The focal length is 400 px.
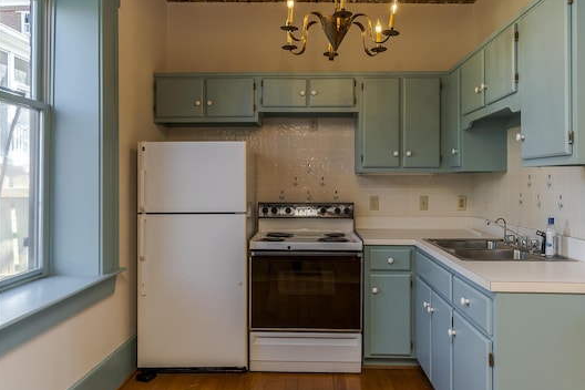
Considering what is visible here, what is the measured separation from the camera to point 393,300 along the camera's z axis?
279 cm

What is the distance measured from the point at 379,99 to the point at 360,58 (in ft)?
1.88

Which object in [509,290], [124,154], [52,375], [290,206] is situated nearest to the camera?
[509,290]

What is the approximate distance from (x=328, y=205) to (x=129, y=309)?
1.62 meters

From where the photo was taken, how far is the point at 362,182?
11.2 ft

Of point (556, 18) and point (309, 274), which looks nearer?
point (556, 18)

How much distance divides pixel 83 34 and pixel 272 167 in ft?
5.45

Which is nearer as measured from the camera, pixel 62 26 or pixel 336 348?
pixel 62 26

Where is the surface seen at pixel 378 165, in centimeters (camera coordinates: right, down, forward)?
(67, -23, 308)

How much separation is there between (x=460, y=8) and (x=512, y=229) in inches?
77.9

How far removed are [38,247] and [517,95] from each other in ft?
8.73

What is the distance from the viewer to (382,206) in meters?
3.40

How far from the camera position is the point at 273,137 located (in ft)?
11.3

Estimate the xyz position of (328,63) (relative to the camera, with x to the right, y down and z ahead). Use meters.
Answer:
(0.31, -1.13, 3.40)

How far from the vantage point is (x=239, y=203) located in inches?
108

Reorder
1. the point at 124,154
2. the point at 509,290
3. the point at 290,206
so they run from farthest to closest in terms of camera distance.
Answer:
the point at 290,206 → the point at 124,154 → the point at 509,290

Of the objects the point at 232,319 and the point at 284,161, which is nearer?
the point at 232,319

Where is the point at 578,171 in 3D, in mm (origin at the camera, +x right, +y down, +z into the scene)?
(1456, -121, 1959)

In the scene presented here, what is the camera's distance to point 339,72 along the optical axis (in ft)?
10.2

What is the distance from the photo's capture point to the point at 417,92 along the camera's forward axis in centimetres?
300

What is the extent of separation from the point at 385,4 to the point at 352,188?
5.29ft

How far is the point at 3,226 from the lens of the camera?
2009 mm

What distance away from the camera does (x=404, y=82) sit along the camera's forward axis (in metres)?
3.01
